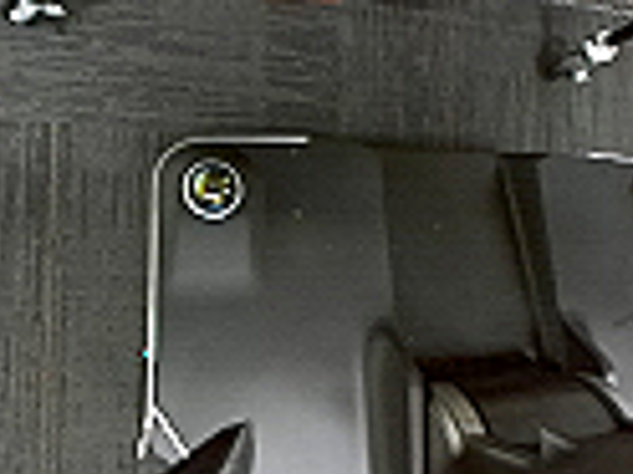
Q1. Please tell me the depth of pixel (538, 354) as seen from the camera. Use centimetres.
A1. 49.3 cm

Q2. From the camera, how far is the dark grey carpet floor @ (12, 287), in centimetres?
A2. 60.4 cm

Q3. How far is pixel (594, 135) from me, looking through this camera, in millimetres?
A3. 882 mm

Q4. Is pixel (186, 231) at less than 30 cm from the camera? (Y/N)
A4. N

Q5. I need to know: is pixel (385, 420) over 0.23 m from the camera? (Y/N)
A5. Y

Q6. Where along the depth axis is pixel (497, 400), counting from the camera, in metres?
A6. 0.374 m

